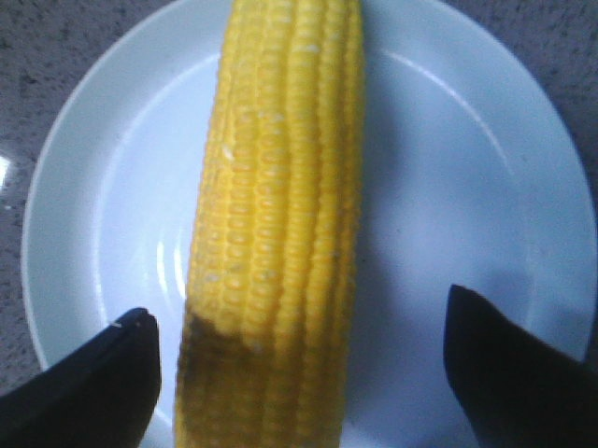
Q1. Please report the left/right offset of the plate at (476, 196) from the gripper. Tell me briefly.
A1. 5.6 centimetres right.

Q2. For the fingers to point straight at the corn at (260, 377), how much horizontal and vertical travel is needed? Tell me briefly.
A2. Correction is 1.2 centimetres left and 0.6 centimetres down.

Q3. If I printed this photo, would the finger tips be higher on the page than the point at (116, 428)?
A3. Yes.

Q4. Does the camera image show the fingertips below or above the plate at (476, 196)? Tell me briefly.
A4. The fingertips appear below the plate at (476, 196) in the camera image.

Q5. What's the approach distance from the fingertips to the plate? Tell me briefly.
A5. About 4.5 centimetres along the axis.

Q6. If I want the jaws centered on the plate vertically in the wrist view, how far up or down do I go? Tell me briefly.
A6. Around 2.3 centimetres up, I think.

